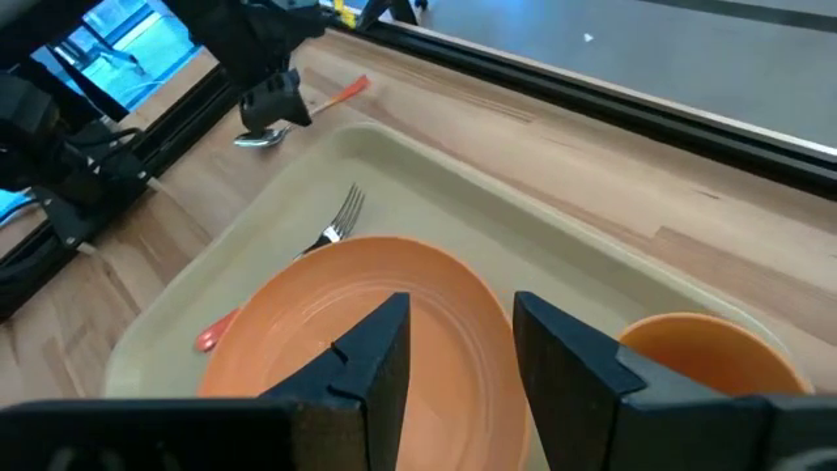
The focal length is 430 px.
Is the orange-tan plate at column 466, row 418 inside 0.4 m of the manipulator's finger tips?
(a) No
(b) Yes
(b)
Right or left: which way to slide the gripper toward the fork at column 335, row 233?
(a) left
(b) right
(a)
side-to-side offset of the orange cup at column 699, row 344 from fingertips
(a) 0.114 m to the left
(b) 0.114 m to the right
(b)
Estimate how much forward motion is left before the fingertips draw even with the orange cup at column 699, row 344.
(a) 0.068 m
(b) 0.019 m
(c) 0.035 m
(a)
Would the fork at column 335, row 233 remain out ahead of the end effector after it moves 0.12 m forward?
(a) Yes
(b) No
(a)
How far should the fingers shift up or down, in the wrist frame, to be in line with the orange cup at column 699, row 344?
(a) 0.058 m down
(b) 0.058 m up
(a)
